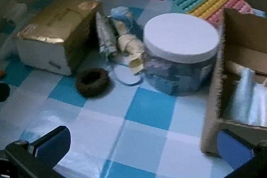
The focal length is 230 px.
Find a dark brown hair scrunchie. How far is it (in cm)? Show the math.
Pixel: (92, 82)
Edges: (77, 90), (108, 74)
Apparent size = √((108 − 77)² + (90 − 74)²) = 35 px
Real size ≈ 4.5 cm
Distance from the camera = focal length × real size / apparent size = 230 × 4.5 / 35 = 29.6 cm
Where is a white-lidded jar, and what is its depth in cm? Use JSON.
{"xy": [180, 56], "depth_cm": 25.2}
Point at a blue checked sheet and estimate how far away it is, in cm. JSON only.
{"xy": [140, 130], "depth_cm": 25.5}
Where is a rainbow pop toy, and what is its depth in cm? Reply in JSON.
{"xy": [208, 3], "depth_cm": 48.5}
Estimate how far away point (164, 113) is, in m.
0.274
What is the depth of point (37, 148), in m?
0.099
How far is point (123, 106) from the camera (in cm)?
27.9
